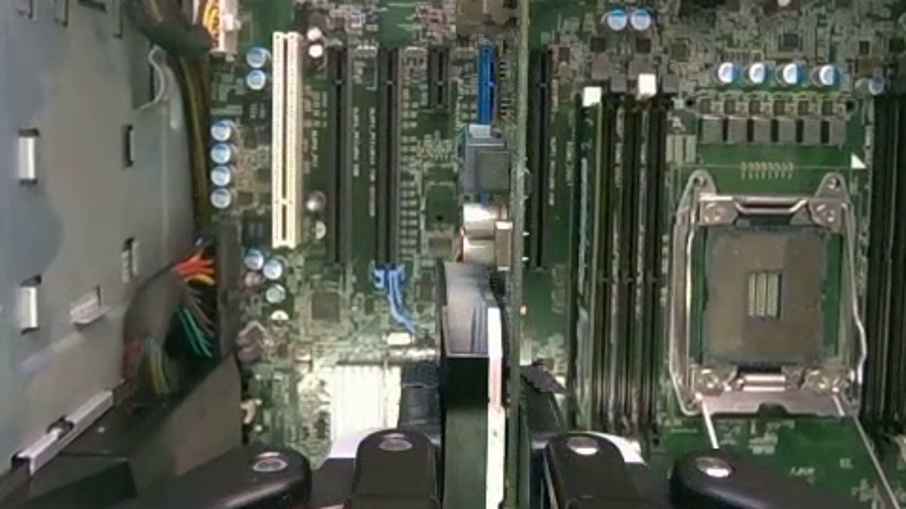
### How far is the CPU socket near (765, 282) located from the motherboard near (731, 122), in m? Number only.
0.069

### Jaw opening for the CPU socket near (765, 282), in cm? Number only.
7.8

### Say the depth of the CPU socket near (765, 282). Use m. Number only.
0.308

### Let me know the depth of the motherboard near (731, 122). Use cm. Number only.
30.2

